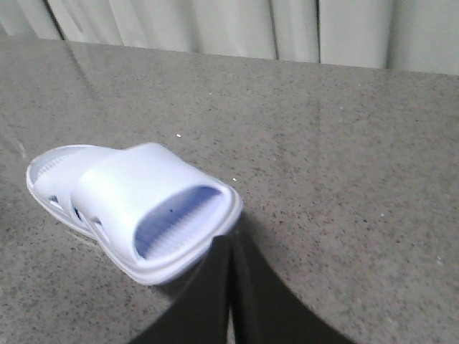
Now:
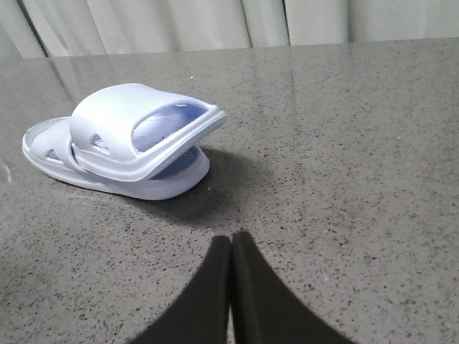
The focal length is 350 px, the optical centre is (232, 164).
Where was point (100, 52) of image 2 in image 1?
[117, 43]
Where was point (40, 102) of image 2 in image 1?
[52, 104]
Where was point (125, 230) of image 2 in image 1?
[126, 304]
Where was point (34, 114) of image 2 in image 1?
[45, 119]
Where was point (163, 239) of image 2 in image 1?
hidden
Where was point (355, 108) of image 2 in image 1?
[386, 171]
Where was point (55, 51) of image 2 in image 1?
[71, 35]
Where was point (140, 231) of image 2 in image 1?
[141, 308]
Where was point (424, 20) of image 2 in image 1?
out of view
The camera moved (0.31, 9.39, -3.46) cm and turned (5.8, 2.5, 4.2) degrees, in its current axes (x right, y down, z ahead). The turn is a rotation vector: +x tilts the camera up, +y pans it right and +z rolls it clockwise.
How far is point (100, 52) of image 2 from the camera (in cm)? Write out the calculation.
Same point in image 1: (117, 43)
Lens distortion: small
Without the rotation = (117, 43) rotated by (-5.8, -2.5, -4.2) degrees = (96, 89)
Disparity in y = 89 - 52 = 37 px
Pixels from centre = 89 - 164 = -75 px
Depth = (focal length * move down - pixels from centre * move ahead) / disparity = (350 * 9.39 - (-75) * (-3.46)) / 37 = (3286.5 - 259.5) / 37 = 3027 / 37 = 81.8 cm
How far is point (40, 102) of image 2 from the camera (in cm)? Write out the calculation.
Same point in image 1: (52, 104)
Lens distortion: small
Without the rotation = (52, 104) rotated by (-5.8, -2.5, -4.2) degrees = (32, 153)
Disparity in y = 153 - 102 = 51 px
Pixels from centre = 153 - 164 = -11 px
Depth = (focal length * move down - pixels from centre * move ahead) / disparity = (350 * 9.39 - (-11) * (-3.46)) / 51 = (3286.5 - 38.06) / 51 = 3248.44 / 51 = 63.7 cm
